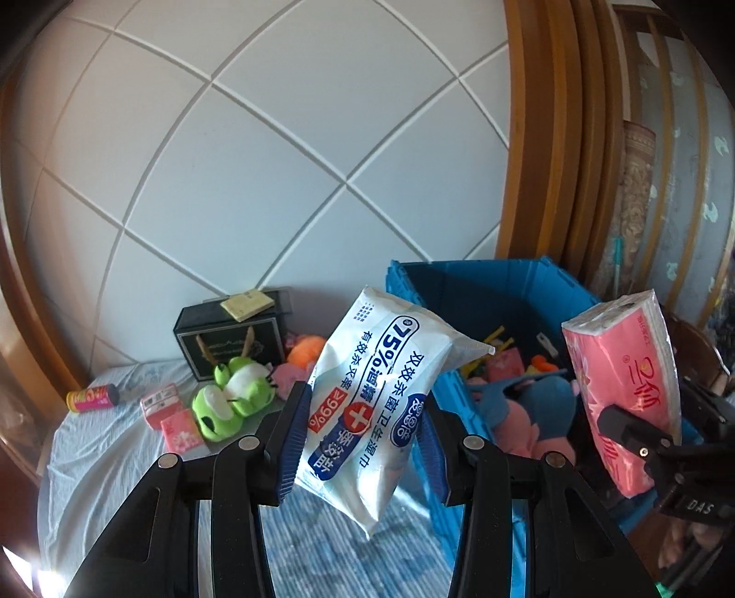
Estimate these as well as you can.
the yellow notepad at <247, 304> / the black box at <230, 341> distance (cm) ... 10.0
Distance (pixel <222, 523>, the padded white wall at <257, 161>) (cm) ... 66.9
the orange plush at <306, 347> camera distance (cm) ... 67.9
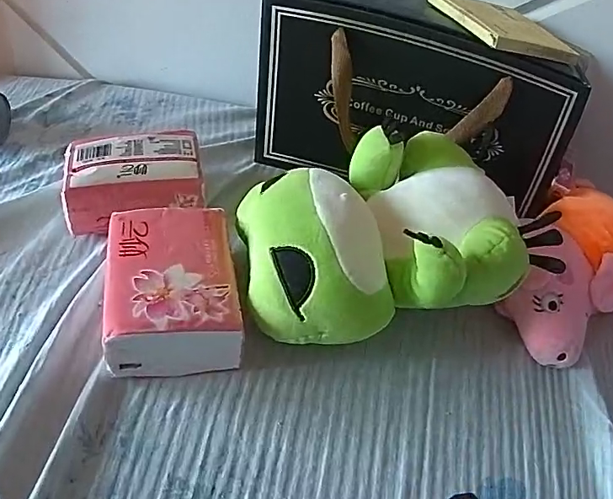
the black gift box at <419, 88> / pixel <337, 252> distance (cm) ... 19.1
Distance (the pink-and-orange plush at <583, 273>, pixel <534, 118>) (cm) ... 13.2
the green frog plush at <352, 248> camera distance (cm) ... 32.3
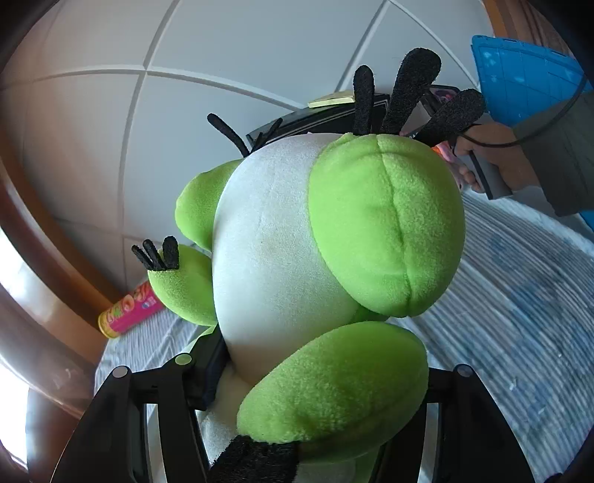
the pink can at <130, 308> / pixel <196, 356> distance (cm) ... 44.6
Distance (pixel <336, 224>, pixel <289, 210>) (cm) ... 2.1
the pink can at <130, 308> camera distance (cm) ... 39.0
